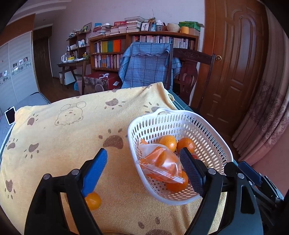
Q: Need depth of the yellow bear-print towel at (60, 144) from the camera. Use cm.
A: Maybe 20.7 cm.
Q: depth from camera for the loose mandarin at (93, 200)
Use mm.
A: The camera is 117 mm from the loose mandarin at (93, 200).
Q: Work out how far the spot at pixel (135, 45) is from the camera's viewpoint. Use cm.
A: Somewhere near 95.7 cm.
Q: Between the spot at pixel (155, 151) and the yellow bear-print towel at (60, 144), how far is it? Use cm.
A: ~22.7 cm
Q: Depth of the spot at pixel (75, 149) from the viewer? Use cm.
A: Around 20.8 cm.
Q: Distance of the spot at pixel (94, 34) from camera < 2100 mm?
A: yes
